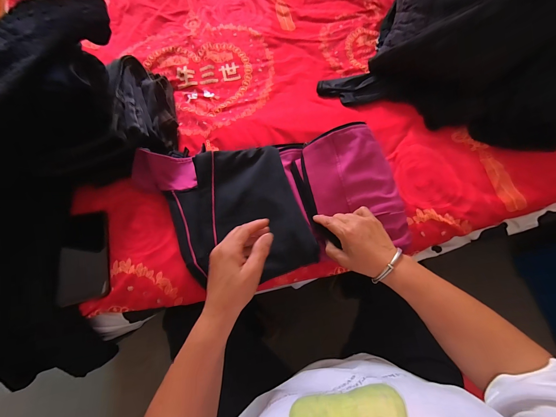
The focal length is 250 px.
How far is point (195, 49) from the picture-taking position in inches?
27.74

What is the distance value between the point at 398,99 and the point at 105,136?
602 mm

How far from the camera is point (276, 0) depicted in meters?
0.787

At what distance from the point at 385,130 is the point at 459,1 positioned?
0.300 metres

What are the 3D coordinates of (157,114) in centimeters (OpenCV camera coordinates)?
(-26.1, -20.2, 54.7)

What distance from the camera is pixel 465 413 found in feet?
0.714

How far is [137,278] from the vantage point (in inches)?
16.78

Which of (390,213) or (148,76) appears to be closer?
(390,213)

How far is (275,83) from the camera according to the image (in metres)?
0.658

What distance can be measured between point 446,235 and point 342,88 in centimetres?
39.6

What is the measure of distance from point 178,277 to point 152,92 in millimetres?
395

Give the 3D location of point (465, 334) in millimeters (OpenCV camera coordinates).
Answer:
(225, 150, 303)

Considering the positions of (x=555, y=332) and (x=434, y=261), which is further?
(x=434, y=261)

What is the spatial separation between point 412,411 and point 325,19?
3.022 feet

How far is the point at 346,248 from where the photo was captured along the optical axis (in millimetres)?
381

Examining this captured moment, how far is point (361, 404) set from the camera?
0.799 ft

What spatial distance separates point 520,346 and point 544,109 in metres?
0.475

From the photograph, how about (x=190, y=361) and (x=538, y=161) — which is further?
(x=538, y=161)

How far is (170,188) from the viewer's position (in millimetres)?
471

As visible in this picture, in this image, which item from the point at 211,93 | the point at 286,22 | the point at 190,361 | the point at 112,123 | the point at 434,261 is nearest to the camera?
the point at 190,361

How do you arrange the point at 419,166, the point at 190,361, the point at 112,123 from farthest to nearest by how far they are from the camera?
the point at 419,166
the point at 112,123
the point at 190,361

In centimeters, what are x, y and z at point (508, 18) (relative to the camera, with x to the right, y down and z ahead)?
(42.6, -35.2, 46.8)

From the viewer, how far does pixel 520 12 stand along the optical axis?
0.461 m
